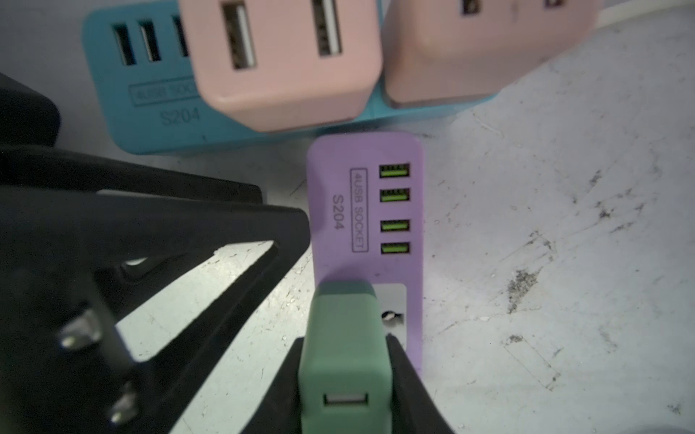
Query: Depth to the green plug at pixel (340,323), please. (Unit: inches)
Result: 3.2in.
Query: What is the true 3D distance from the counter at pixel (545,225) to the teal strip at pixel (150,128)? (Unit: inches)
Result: Roughly 8.0in in a straight line.
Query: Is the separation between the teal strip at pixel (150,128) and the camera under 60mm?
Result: no
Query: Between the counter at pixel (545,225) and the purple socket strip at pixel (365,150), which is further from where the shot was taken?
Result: My answer is the counter.
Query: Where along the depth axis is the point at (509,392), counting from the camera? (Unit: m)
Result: 0.164m or so.
